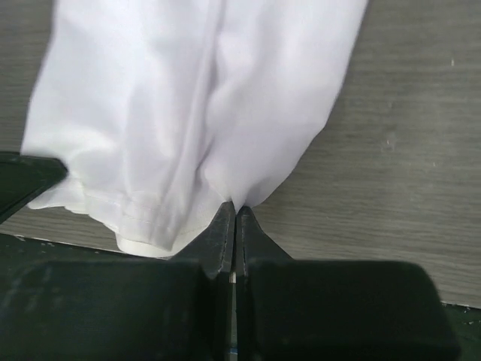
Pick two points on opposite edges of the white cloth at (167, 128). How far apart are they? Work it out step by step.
Actual span ~ 18.1 cm
Endpoints: (26, 128), (322, 128)
Apparent span = 322 - 26 = 296 px
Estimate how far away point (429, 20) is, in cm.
14.8
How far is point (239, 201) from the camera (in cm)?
14.4
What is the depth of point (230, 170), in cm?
15.9
